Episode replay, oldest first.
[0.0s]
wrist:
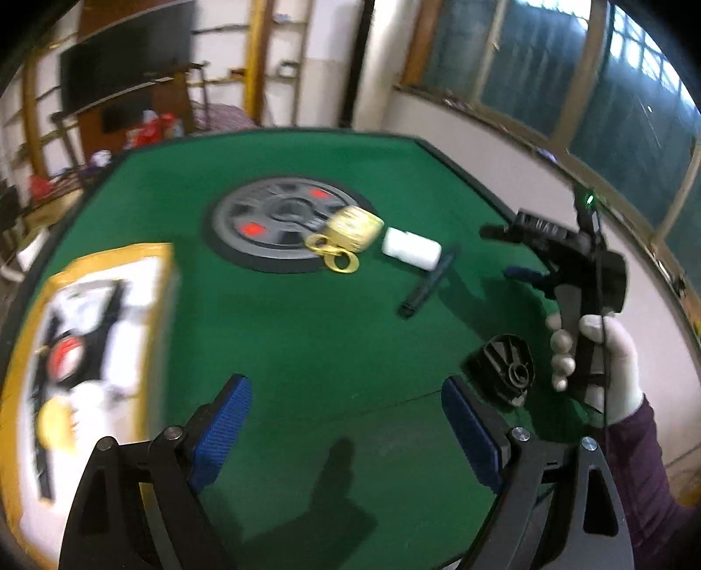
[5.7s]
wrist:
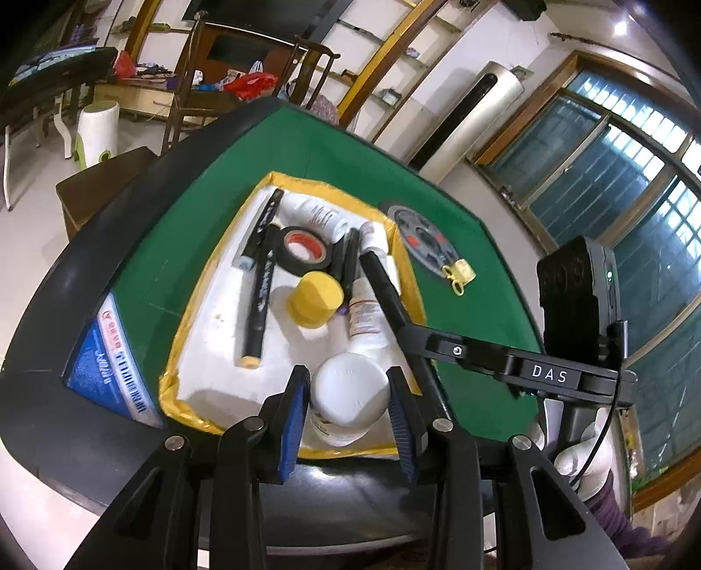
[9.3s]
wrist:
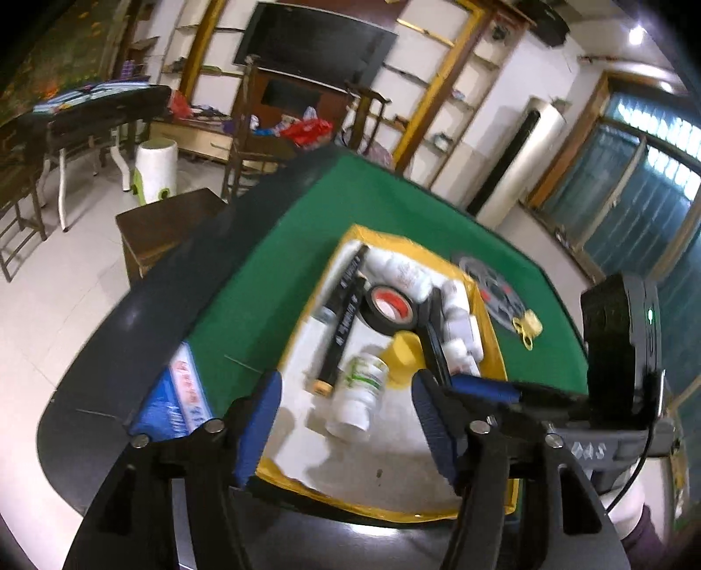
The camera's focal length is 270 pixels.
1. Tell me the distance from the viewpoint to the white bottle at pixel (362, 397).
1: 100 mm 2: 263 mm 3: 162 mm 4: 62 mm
3
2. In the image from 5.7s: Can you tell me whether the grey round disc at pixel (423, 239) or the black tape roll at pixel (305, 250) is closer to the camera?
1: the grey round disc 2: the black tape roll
2
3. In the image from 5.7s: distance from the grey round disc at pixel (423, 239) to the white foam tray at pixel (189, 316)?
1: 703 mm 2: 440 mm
2
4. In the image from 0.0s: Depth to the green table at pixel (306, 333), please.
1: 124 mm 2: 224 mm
2
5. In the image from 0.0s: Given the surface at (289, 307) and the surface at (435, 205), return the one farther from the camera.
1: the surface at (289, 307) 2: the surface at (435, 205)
2
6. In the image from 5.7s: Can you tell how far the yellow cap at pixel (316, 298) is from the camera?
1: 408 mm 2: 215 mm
2
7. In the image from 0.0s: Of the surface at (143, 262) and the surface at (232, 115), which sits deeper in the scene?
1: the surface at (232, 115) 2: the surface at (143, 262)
1
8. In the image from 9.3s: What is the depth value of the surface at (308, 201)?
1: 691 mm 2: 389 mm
2
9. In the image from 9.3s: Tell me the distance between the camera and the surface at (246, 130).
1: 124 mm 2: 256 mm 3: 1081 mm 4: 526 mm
3
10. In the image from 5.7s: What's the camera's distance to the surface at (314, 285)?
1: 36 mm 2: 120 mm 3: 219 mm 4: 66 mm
3
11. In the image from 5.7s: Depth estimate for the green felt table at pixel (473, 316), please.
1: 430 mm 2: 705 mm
1
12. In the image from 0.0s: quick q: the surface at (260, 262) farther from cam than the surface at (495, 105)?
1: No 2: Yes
1
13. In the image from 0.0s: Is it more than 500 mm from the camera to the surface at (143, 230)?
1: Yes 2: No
2
